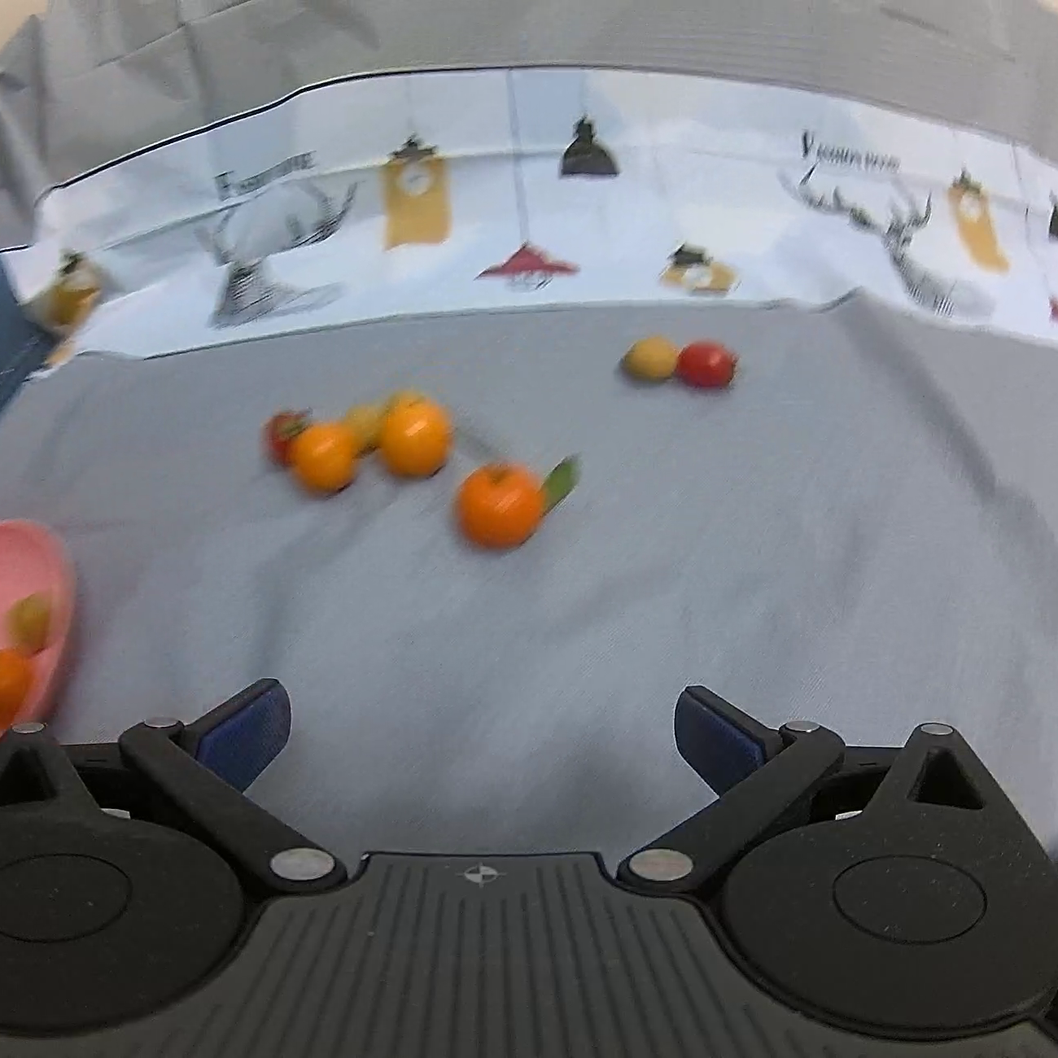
**Question:** If you walked around to the far side and faced the camera, would the tangerine located at [500, 501] be on your left or right relative to the orange located at [324, 453]?
**Answer:** left

**Question:** If the column index for the orange located at [324, 453] were accidentally copied from the tangerine located at [500, 501], would it be too small or too large, with columns numbered left to right?
**Answer:** too large

